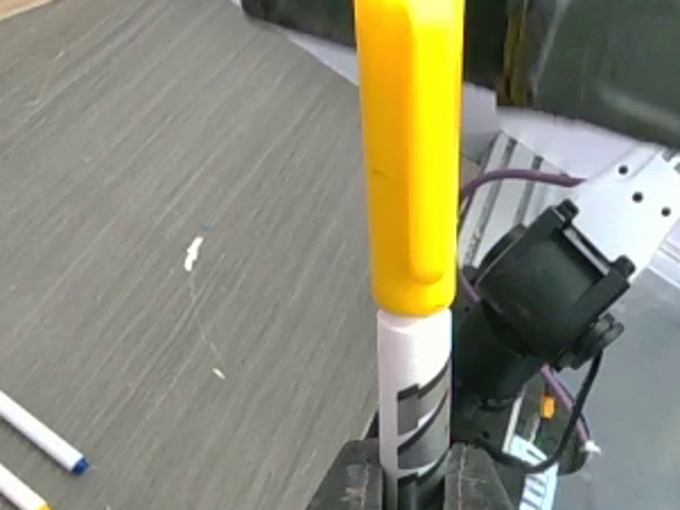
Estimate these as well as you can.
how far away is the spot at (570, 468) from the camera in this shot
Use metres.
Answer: Approx. 0.599 m
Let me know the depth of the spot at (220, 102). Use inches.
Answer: Approx. 27.4 in
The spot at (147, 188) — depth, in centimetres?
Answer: Approx. 60.4 cm
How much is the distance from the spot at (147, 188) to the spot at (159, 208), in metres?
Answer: Approx. 0.017 m
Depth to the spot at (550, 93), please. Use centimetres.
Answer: Approx. 10.2 cm
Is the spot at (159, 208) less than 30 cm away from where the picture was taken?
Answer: No
